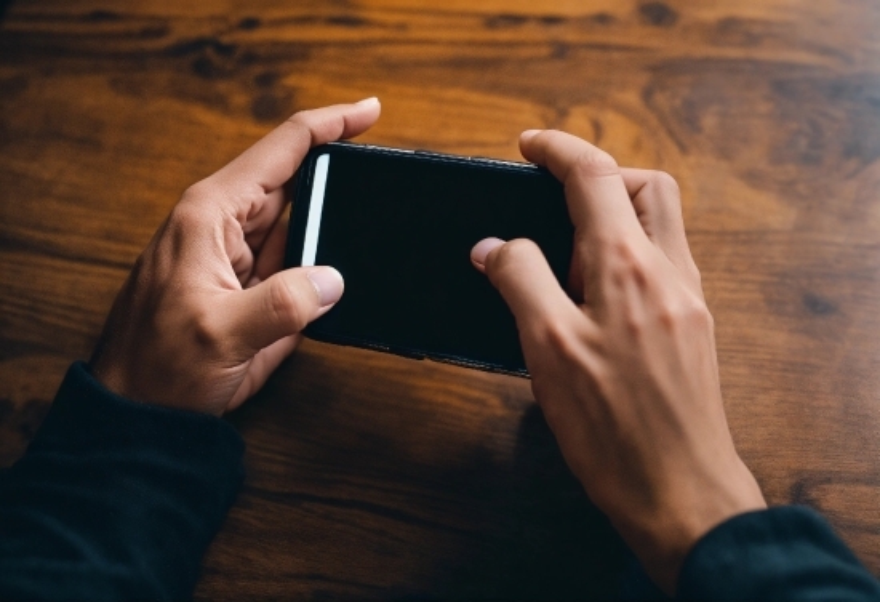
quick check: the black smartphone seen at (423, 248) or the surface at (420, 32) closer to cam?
black smartphone seen at (423, 248)

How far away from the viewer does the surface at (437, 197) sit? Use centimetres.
36.7

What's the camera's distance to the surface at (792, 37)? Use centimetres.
42.6

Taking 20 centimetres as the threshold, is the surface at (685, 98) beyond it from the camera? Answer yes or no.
yes

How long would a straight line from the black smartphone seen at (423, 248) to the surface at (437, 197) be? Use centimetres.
2.1

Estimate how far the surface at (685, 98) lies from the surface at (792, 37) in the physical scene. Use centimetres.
5.8

